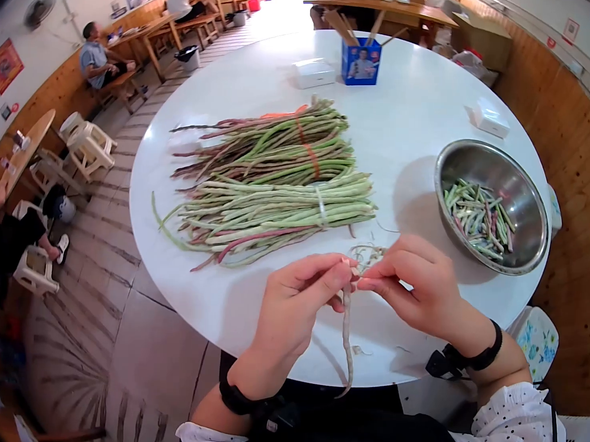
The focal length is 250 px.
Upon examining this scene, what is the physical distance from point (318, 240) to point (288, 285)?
0.564 feet

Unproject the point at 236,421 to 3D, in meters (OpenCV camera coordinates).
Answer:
(-0.077, 0.249, 0.223)

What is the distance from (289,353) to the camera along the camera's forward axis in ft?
0.721

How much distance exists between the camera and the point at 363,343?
1.040ft

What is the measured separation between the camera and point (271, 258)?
39.4cm

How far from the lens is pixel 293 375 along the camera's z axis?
0.317 meters

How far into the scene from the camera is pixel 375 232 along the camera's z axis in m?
0.401

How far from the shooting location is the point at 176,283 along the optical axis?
15.30 inches

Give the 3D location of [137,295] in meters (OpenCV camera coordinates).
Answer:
(-0.914, 0.426, 1.151)

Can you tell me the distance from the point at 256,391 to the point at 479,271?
0.411 m

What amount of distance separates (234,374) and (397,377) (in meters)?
0.237

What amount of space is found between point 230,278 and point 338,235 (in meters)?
0.193

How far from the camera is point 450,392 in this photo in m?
0.746

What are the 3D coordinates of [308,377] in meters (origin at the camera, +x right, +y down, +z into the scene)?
(0.017, 0.234, 0.312)

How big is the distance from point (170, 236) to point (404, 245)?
0.412m

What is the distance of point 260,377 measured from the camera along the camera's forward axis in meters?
0.214

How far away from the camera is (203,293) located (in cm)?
37.5
